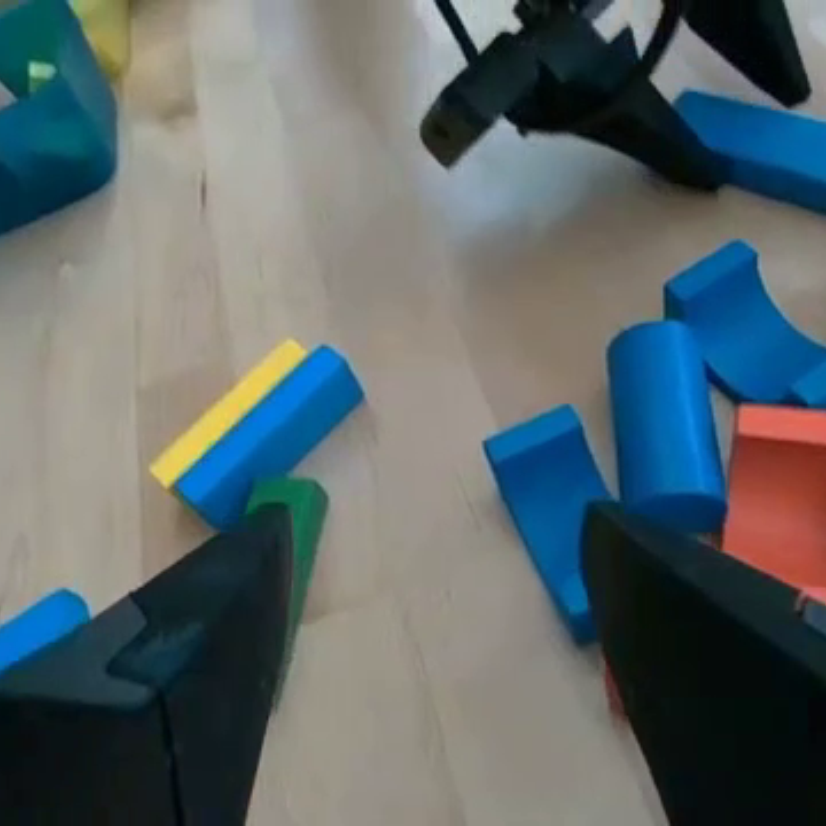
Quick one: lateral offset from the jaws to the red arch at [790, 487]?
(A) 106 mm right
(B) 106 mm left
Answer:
(A)
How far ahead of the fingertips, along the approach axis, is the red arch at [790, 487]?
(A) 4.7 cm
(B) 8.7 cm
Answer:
(B)
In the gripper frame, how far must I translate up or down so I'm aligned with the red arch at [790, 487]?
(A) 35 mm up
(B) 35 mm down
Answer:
(B)
